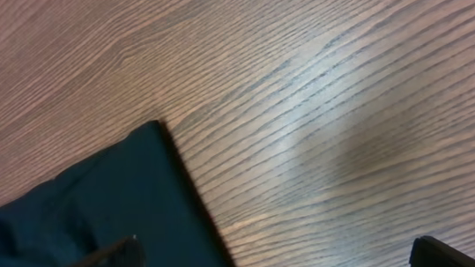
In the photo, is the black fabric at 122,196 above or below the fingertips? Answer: The black fabric at 122,196 appears above the fingertips in the photo.
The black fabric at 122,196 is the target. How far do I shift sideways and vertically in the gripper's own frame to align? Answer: Move 173 millimetres to the left and 110 millimetres down.
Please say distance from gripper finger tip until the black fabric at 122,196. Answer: The black fabric at 122,196 is 279 millimetres away.
